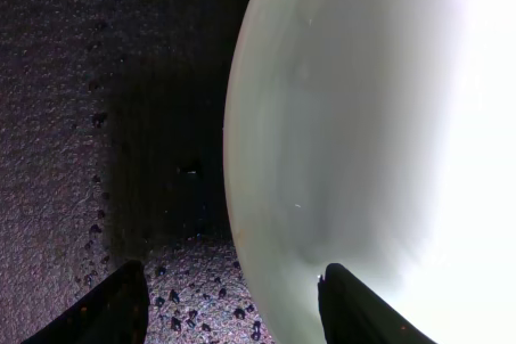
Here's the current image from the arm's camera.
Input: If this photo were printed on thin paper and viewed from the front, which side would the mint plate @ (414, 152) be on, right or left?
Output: Right.
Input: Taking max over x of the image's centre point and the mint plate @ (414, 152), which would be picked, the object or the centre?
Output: The object.
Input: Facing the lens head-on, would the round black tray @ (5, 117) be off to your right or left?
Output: Right.
